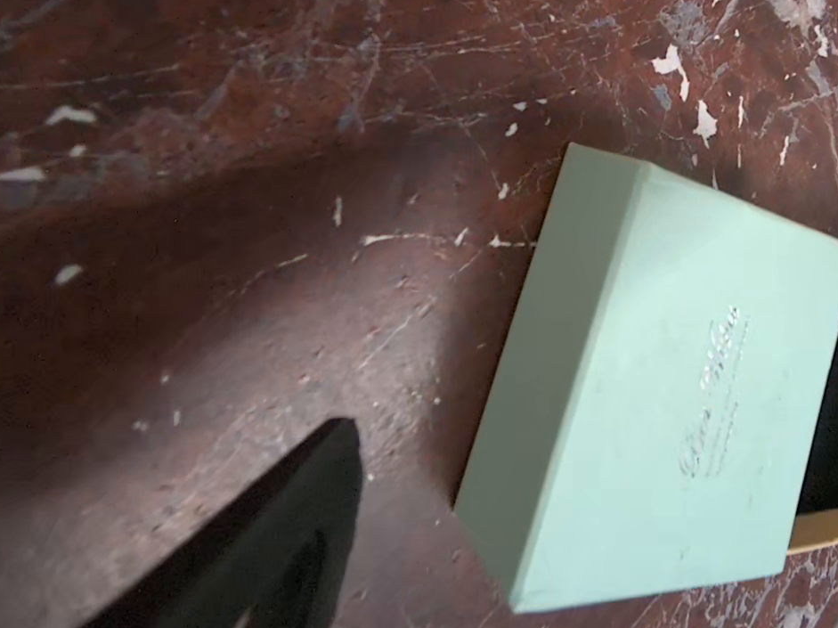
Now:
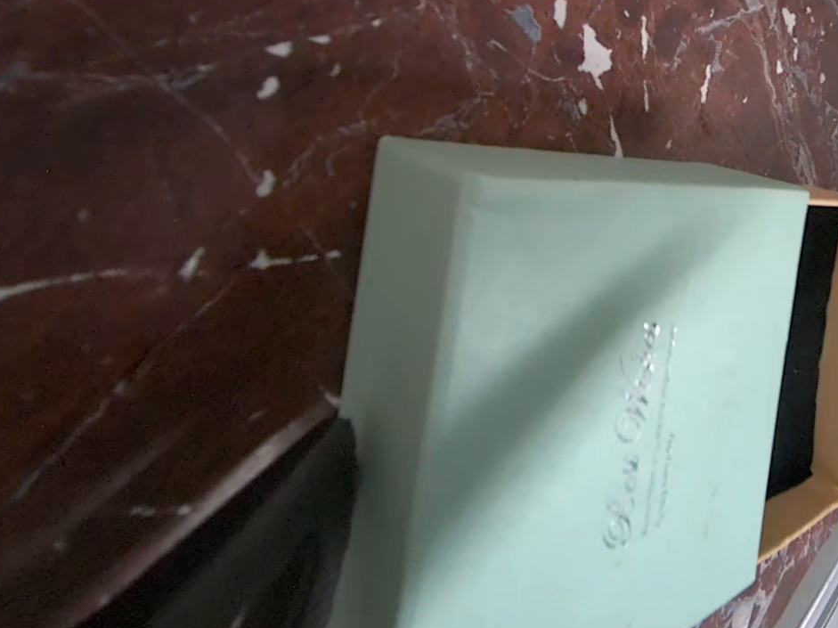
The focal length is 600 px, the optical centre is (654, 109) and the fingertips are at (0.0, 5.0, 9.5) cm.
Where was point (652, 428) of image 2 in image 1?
[723, 390]
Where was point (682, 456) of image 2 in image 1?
[741, 425]
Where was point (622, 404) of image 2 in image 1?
[706, 361]
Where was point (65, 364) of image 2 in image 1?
[395, 288]
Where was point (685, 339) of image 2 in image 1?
[755, 330]
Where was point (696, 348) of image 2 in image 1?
[762, 342]
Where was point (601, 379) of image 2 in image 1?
[693, 332]
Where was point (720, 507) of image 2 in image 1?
[763, 484]
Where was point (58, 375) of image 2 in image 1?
[391, 295]
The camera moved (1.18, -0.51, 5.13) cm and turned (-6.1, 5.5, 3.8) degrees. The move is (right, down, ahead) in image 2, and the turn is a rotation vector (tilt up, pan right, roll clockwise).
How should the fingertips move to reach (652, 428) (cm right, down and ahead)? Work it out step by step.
In image 1: (723, 390)
Lens distortion: small
With the camera's turn undone = (723, 390) rotated by (6.1, -5.5, -3.8) degrees = (679, 311)
Shift in y = 311 - 428 = -117 px
Pixels from centre = 311 - 109 = 202 px
Depth = (focal length * move down - pixels from centre * move ahead) / shift = (600 * (-0.51) - 202 * 5.13) / (-117) = (-306 - 1036.26) / (-117) = -1342.26 / (-117) = 11.5 cm
Right of the camera: about 0.0 cm
Down from the camera: about 5.7 cm
Offset = (right, down, depth) - fingertips = (0.0, 5.7, 11.5) - (0.0, 5.0, 9.5) = (0.0, 0.7, 2.0) cm
Between the fingers? maybe
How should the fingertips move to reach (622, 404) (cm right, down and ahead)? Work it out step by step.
In image 1: (706, 361)
Lens distortion: small
With the camera's turn undone = (706, 361) rotated by (6.1, -5.5, -3.8) degrees = (661, 286)
Shift in y = 286 - 404 = -118 px
Pixels from centre = 286 - 109 = 177 px
Depth = (focal length * move down - pixels from centre * move ahead) / shift = (600 * (-0.51) - 177 * 5.13) / (-118) = (-306 - 908.01) / (-118) = -1214.01 / (-118) = 10.3 cm
Right of the camera: about -0.5 cm
Down from the camera: about 4.8 cm
Offset = (right, down, depth) - fingertips = (-0.5, 4.8, 10.3) - (0.0, 5.0, 9.5) = (-0.5, -0.2, 0.8) cm
Between the fingers? maybe
